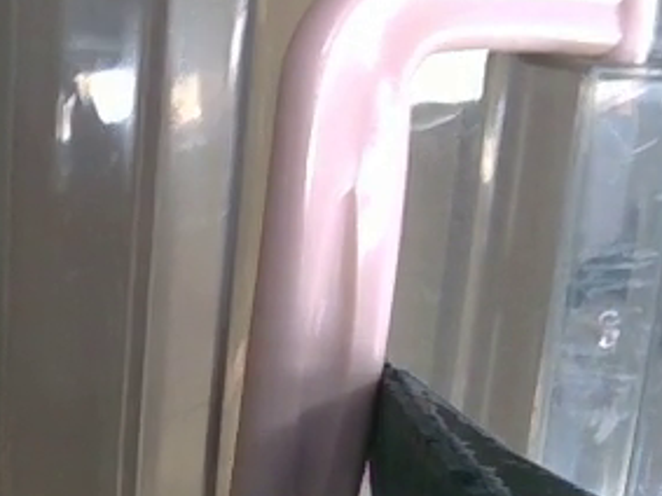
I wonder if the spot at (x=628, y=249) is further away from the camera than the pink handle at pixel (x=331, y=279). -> Yes
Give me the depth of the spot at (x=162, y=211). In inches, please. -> Approximately 5.1 inches
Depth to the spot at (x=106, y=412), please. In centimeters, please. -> Approximately 13.3 centimeters
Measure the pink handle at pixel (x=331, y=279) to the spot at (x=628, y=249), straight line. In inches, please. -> Approximately 2.3 inches
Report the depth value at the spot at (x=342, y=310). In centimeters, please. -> Approximately 13.5 centimeters
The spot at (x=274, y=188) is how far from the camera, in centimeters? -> Approximately 13.3 centimeters
